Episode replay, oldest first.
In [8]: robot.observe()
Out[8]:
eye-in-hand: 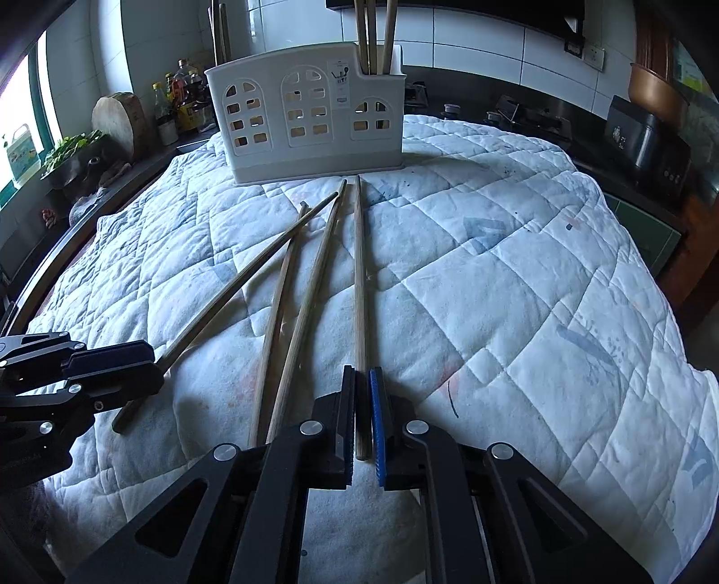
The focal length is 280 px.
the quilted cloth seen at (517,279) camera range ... 16.8 centimetres
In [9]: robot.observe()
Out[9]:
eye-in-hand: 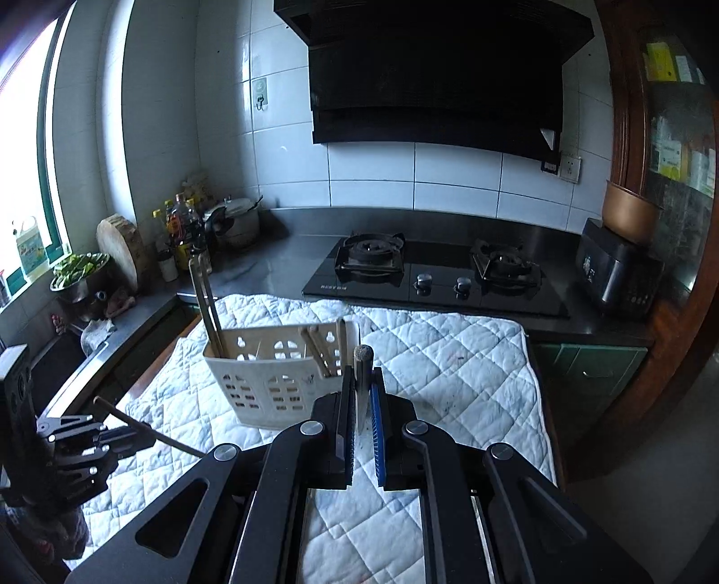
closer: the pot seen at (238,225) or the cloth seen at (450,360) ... The cloth
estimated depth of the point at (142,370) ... 63.7 centimetres
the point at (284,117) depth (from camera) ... 89.6 centimetres
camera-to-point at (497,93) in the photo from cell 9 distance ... 62.1 centimetres
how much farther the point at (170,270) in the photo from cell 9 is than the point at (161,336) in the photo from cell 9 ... 12.6 centimetres
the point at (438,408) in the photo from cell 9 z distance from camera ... 39.7 centimetres
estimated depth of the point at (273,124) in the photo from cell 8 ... 22.1 centimetres
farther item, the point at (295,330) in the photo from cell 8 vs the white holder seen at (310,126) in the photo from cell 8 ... The white holder seen at (310,126) in the photo from cell 8
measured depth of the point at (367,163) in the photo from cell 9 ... 95.5 centimetres
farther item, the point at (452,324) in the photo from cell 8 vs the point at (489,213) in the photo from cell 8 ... The point at (489,213) in the photo from cell 8
